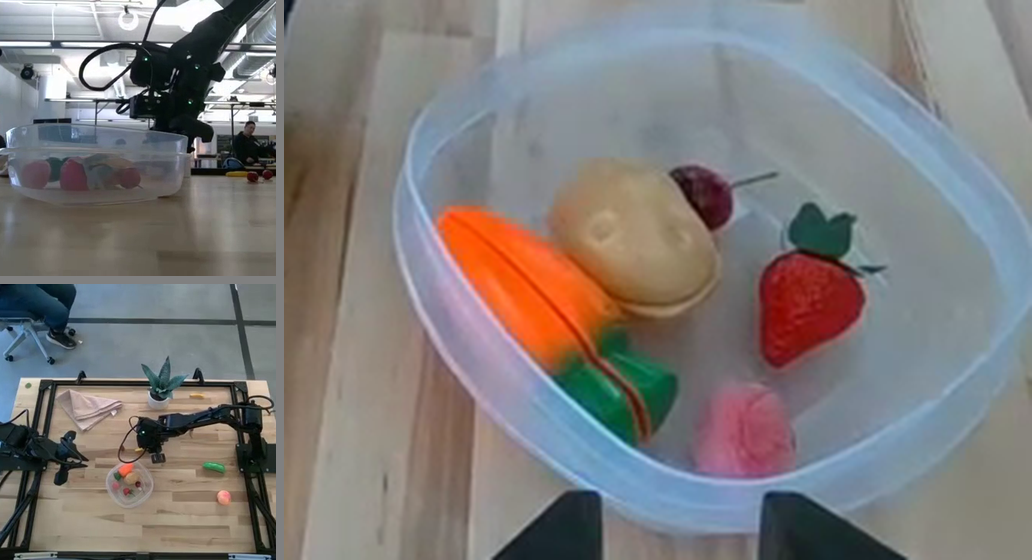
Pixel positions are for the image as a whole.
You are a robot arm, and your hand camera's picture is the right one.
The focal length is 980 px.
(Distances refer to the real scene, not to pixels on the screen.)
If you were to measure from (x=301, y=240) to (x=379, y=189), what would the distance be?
34mm

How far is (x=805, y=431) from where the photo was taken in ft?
1.000

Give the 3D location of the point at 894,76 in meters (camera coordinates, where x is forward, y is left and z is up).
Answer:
(0.422, -0.097, 0.083)

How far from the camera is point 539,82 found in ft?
1.184

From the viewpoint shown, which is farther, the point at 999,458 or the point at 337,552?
the point at 999,458

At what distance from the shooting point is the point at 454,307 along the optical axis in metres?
0.272

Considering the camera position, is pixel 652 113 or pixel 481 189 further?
pixel 652 113

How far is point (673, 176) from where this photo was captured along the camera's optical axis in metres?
0.322

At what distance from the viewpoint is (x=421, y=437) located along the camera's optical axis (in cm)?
28.3

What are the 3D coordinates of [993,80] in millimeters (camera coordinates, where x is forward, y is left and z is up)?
(432, -142, 84)

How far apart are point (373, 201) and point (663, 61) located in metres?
0.126

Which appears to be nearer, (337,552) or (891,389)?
(337,552)

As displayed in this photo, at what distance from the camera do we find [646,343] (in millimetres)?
314

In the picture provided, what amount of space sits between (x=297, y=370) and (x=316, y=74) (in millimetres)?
131

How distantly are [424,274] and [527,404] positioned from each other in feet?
0.163

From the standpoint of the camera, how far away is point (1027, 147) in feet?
1.340

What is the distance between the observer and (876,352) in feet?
1.081
